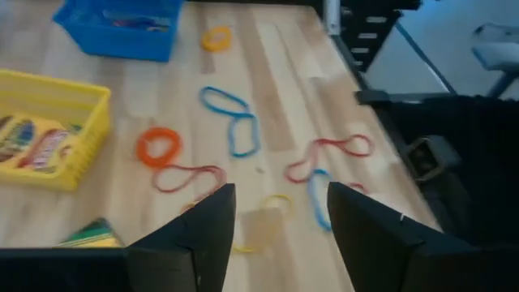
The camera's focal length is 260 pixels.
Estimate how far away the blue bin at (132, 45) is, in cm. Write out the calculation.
Real size ≈ 14.5 cm
Opposite edges: (66, 30), (176, 30)
Size in pixels = 176 − 66 = 110 px
Depth = focal length × real size ÷ size in pixels = 260 × 14.5 ÷ 110 = 34.3 cm
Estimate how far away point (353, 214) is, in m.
0.083
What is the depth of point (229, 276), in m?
0.247
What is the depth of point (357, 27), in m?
0.635
